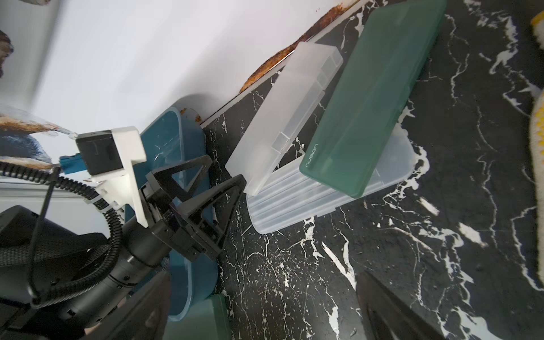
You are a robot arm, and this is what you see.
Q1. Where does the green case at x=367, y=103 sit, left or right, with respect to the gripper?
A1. Right

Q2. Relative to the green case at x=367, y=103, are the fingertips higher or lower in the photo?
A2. Lower

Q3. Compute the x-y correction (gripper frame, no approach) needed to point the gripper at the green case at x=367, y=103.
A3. Right: 0.104 metres / up: 0.059 metres

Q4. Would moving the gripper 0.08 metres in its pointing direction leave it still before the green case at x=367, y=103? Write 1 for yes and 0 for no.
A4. 1

